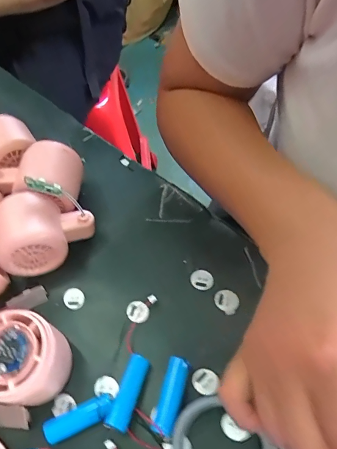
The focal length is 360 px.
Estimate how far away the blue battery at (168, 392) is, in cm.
24.4
